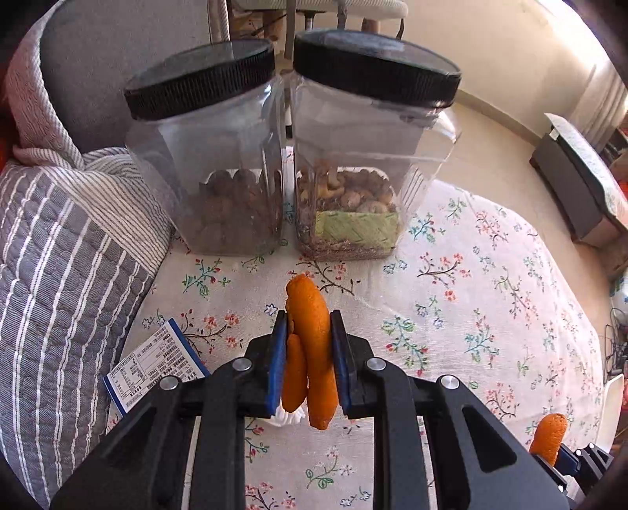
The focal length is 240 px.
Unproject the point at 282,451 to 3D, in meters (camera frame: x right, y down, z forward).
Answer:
(-0.019, 0.134, 0.130)

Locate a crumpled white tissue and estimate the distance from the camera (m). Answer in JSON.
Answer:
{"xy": [289, 418], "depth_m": 0.141}

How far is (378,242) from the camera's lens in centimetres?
19.2

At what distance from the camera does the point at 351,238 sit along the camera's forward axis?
0.188 metres

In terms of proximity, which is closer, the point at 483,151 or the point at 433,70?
the point at 433,70

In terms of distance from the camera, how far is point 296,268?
0.644 ft

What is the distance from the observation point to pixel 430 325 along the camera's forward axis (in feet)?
0.576

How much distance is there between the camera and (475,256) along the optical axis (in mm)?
208

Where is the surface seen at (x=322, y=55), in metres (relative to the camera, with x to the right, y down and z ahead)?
(0.007, -0.103, 0.089)

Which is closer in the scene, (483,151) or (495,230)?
(495,230)

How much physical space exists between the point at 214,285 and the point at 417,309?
0.547ft

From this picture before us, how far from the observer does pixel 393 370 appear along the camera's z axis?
6.9 cm

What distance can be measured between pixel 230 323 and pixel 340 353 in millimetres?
114

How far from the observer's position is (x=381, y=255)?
0.660 feet

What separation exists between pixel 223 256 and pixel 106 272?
10.2 cm

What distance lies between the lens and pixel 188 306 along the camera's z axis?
0.176 meters

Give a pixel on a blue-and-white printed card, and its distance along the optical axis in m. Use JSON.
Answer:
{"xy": [152, 365], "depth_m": 0.133}

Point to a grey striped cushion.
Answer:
(51, 275)

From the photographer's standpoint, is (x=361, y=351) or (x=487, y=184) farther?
(x=487, y=184)

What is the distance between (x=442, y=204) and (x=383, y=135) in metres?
0.157

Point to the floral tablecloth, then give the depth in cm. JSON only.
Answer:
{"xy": [451, 314], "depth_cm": 18.0}
